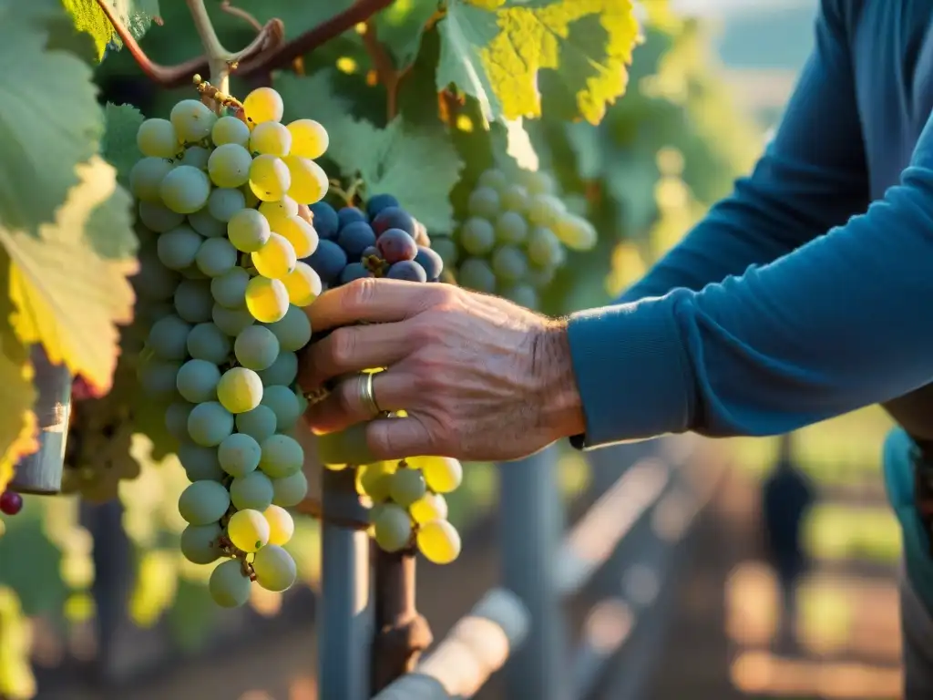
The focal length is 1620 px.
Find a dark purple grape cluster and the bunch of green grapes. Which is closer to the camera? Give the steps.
Dark purple grape cluster: pixel (372, 243), depth ≈ 91.4 cm
Bunch of green grapes: pixel (231, 323), depth ≈ 82.4 cm
Comparison: 82.4 < 91.4
Closer to the camera: bunch of green grapes
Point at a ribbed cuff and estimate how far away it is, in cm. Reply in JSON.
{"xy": [630, 372], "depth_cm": 93.3}
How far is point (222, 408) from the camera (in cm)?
82.4
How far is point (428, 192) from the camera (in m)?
0.983
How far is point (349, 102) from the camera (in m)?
0.994
